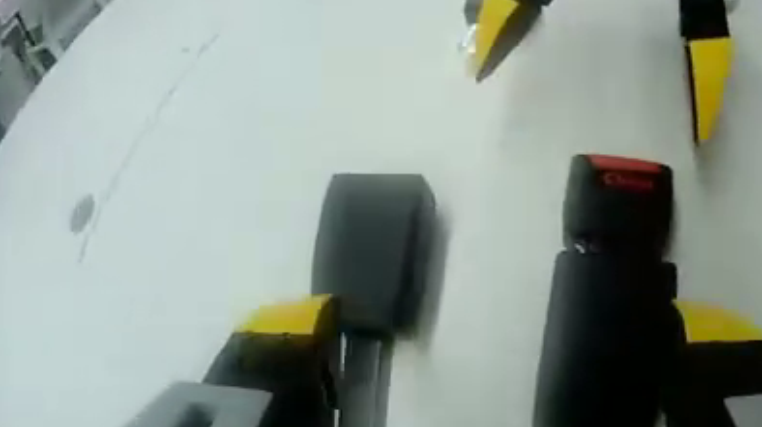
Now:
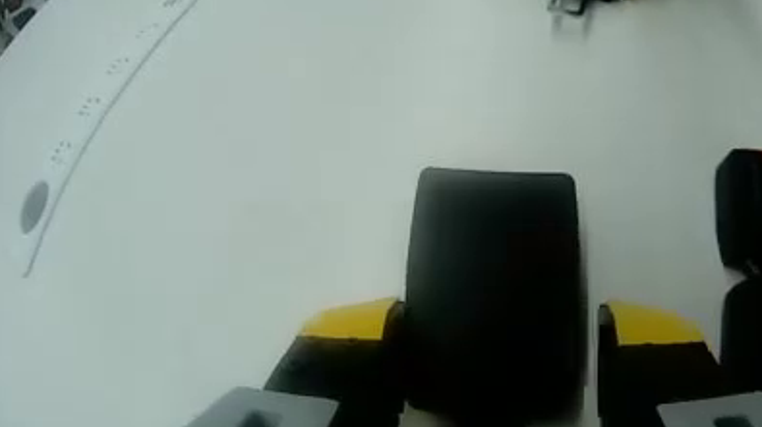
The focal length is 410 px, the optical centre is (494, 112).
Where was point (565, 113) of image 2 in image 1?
[470, 124]
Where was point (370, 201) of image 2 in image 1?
[325, 192]
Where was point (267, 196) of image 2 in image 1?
[259, 191]
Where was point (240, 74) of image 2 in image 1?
[243, 105]
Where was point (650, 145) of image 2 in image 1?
[534, 147]
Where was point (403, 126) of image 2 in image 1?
[352, 139]
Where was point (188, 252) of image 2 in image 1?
[204, 232]
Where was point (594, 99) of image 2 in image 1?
[495, 112]
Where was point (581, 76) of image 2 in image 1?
[489, 94]
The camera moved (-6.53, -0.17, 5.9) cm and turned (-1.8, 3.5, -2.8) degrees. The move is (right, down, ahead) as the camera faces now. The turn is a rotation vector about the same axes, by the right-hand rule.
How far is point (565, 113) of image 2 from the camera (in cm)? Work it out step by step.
Match in image 1: (470, 124)
Lens distortion: small
Corrected for the turn = (470, 124) rotated by (1.8, -3.5, 2.8) degrees = (445, 109)
Disparity in x = 445 - 565 = -120 px
Pixels from centre = 445 - 494 = -49 px
Depth = (focal length * move right - pixels from centre * move ahead) / disparity = (410 * (-6.53) - (-49) * 5.9) / (-120) = (-2677.3 - (-289.1)) / (-120) = -2388.2 / (-120) = 19.9 cm
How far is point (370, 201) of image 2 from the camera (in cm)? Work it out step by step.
Match in image 1: (325, 192)
Lens distortion: too large to triangulate
Depth by eye ~ 16.2 cm
